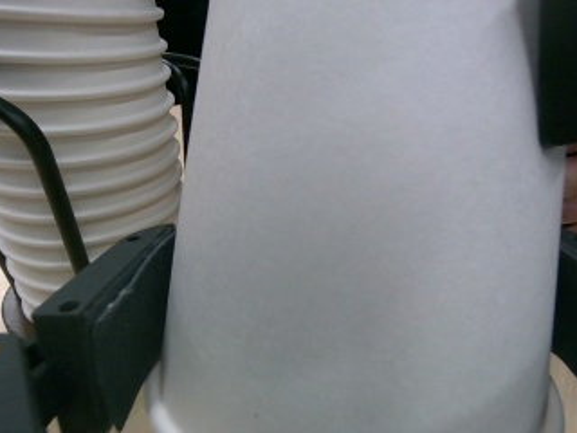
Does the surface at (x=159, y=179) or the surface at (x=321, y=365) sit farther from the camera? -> the surface at (x=159, y=179)
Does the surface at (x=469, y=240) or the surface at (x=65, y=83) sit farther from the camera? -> the surface at (x=65, y=83)
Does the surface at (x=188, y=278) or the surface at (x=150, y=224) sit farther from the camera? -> the surface at (x=150, y=224)
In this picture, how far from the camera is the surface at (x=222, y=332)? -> about 64 mm
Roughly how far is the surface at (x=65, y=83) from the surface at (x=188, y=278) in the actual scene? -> about 109 mm
